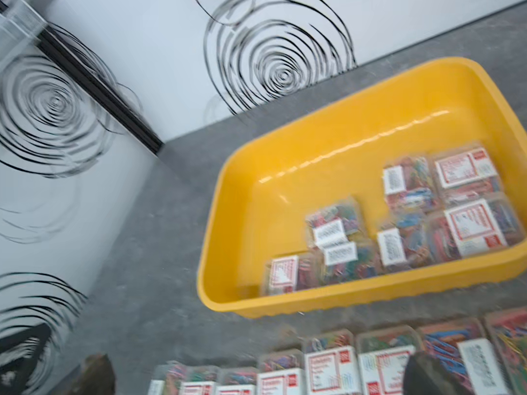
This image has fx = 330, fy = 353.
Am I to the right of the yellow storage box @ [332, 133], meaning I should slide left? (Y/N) N
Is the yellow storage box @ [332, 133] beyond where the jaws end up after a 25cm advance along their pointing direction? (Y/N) Y
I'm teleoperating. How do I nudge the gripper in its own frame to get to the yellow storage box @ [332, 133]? right: 10.1cm, then down: 6.2cm, then forward: 38.3cm
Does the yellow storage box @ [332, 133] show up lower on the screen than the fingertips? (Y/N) N
